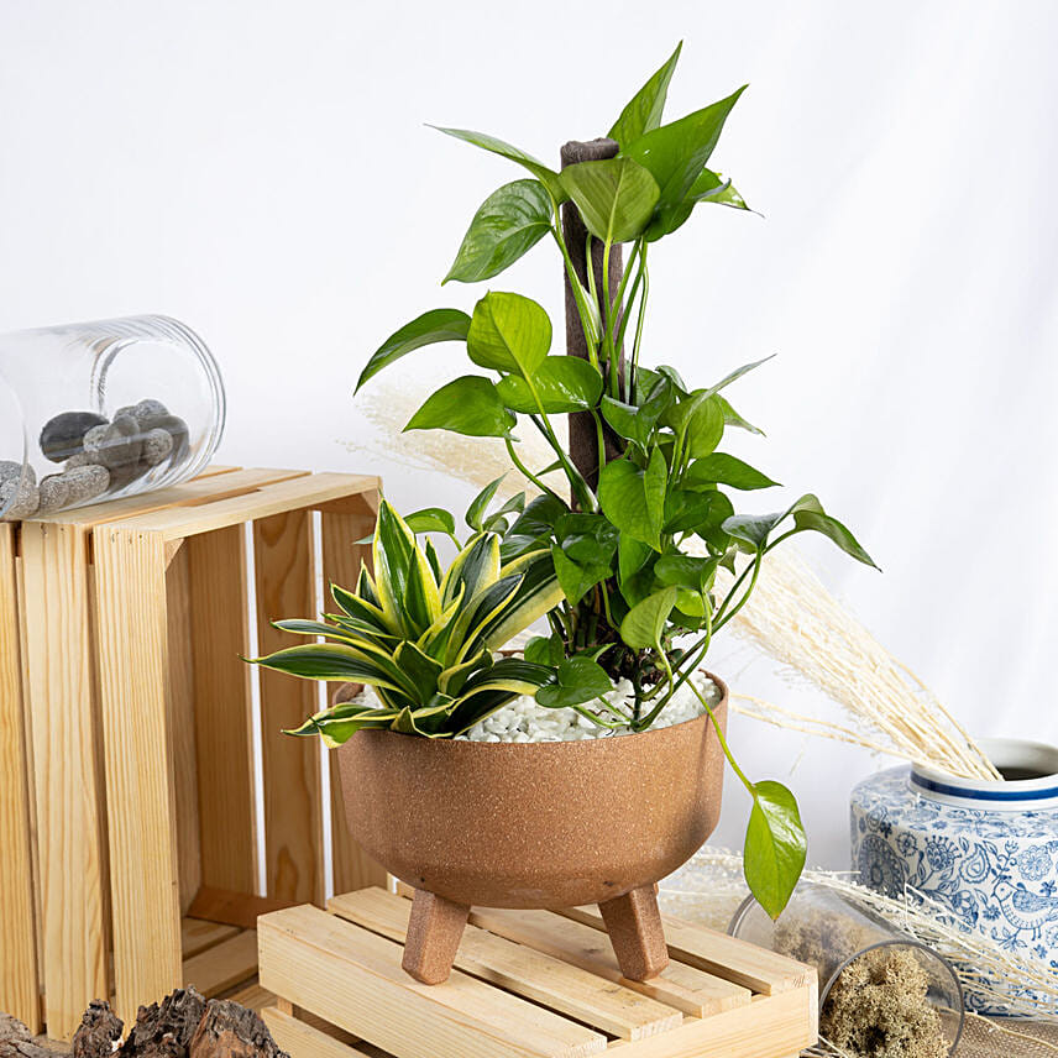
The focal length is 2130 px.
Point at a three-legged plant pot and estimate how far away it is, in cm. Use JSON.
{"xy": [534, 829], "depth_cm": 131.8}
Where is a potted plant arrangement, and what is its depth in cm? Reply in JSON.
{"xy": [562, 575], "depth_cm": 130.1}
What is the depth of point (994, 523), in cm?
212.7
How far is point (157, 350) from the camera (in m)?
1.79
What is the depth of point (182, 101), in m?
2.20
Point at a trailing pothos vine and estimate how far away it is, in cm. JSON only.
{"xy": [638, 424], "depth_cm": 130.2}
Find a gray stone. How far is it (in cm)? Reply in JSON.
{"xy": [67, 434], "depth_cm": 168.7}
